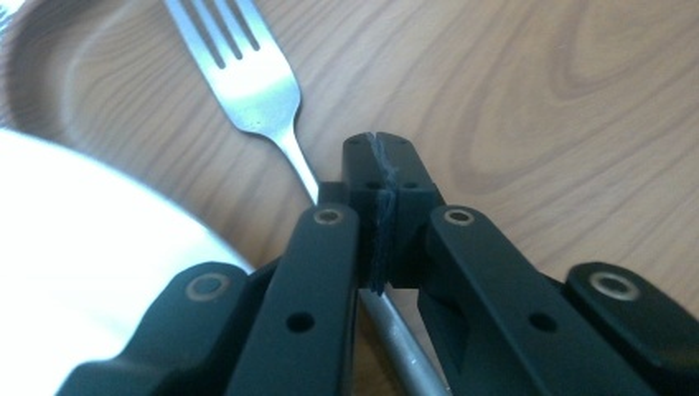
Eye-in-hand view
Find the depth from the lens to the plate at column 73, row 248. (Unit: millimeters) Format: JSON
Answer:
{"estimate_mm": 79}
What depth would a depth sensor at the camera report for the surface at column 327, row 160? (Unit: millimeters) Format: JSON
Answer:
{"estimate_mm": 111}
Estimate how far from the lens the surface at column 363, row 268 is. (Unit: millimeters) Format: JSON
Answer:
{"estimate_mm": 90}
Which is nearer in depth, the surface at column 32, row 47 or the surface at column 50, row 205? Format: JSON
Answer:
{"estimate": "surface at column 50, row 205"}
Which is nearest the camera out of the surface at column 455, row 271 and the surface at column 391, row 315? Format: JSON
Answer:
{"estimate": "surface at column 455, row 271"}
